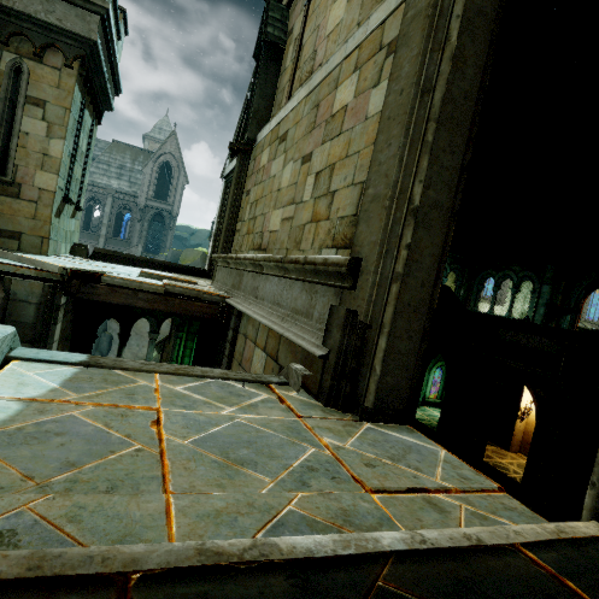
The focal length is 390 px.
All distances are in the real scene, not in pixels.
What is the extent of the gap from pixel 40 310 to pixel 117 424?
4.95 meters

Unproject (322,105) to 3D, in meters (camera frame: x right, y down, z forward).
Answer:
(0.36, -3.05, 6.11)

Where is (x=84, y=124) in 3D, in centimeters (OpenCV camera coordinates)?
(-510, -414, 910)

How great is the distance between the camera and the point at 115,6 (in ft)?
28.2

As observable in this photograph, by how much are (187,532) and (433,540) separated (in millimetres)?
879

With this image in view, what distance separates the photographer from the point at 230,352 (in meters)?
6.44

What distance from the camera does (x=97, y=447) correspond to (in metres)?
1.95

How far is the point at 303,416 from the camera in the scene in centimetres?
302

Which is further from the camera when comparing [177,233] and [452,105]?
[177,233]

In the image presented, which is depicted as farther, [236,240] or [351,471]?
[236,240]

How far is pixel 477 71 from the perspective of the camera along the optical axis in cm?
329

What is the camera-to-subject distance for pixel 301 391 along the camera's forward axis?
12.2 ft

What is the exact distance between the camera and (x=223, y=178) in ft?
48.4

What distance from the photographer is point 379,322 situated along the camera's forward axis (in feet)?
10.7

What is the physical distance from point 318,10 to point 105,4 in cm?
422

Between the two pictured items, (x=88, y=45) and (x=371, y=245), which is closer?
(x=371, y=245)

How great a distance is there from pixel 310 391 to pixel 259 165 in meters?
7.03

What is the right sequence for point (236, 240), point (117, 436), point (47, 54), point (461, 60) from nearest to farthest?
point (117, 436) < point (461, 60) < point (47, 54) < point (236, 240)

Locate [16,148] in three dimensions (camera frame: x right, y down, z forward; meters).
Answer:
(-5.42, -2.88, 7.30)

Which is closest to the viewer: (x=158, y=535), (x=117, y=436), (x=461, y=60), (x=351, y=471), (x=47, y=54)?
(x=158, y=535)

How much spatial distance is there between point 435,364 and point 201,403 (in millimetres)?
19759

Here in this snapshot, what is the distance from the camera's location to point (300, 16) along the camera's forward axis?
950 cm

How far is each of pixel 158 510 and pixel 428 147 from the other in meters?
3.10
